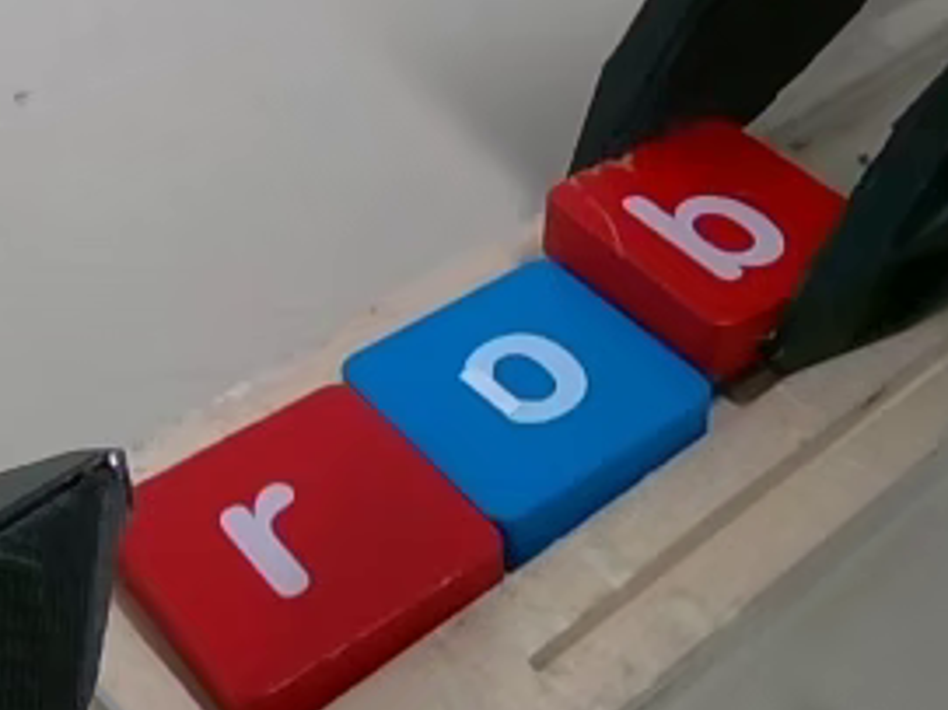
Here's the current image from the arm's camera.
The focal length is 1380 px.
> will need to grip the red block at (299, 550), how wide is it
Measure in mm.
33 mm
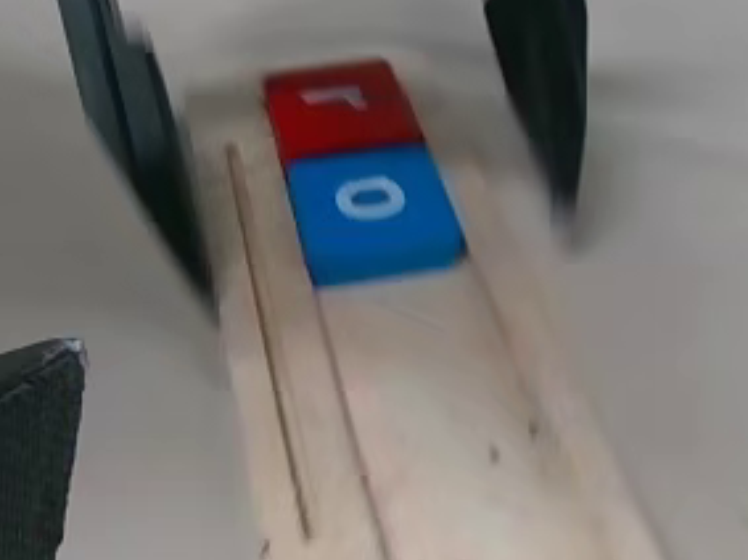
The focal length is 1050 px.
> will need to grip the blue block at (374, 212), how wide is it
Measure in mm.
30 mm
